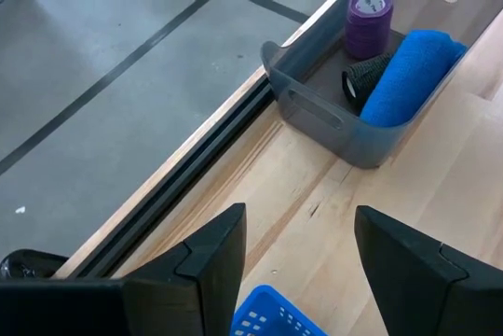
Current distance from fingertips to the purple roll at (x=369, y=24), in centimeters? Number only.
26.8

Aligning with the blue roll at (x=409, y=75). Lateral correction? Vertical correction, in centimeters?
right: 10.1 / up: 4.5

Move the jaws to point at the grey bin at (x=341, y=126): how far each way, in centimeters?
right: 4.4 / up: 0.7

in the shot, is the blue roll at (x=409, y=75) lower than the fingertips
no

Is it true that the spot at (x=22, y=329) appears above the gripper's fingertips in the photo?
no

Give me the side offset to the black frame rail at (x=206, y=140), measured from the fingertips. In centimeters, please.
left: 7.8

